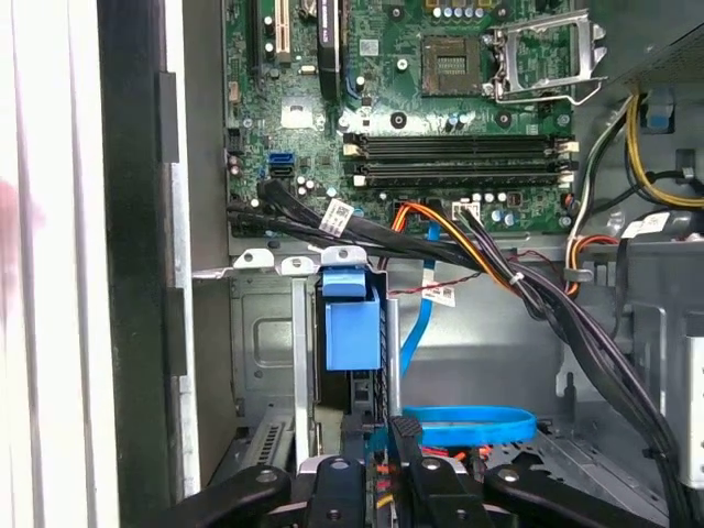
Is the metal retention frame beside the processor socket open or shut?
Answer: Open, swung away from the socket
Give an estimate of the distance between the point at (265, 342) and the point at (69, 281).
Answer: 0.153m.
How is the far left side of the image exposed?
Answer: The far left side is very bright and appears overexposed.
How far away from the viewer does the point at (157, 224) sit?
Answer: 0.149m.
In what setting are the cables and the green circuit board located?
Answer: They are located inside an open metal computer case.
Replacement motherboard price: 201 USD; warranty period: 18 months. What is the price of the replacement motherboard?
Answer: The replacement motherboard is priced at 201 USD.
